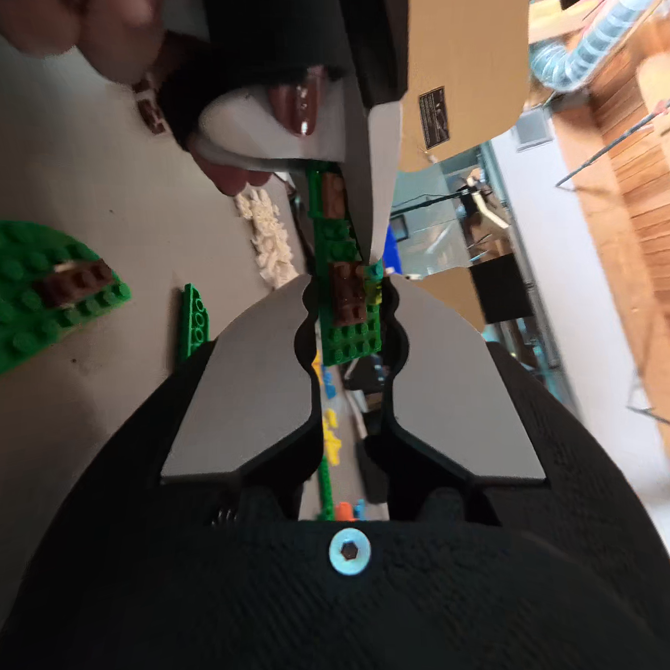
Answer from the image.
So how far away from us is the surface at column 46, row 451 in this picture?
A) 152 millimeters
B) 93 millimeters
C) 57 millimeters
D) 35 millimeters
B
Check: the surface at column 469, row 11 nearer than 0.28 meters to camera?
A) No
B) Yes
A
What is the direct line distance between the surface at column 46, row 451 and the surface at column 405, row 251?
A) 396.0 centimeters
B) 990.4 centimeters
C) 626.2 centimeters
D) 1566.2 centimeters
A
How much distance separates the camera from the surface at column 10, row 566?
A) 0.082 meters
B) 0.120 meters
A
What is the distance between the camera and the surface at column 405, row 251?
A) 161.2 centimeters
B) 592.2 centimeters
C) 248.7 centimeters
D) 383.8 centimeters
D
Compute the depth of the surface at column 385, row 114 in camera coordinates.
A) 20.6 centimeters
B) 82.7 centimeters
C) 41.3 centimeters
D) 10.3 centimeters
D
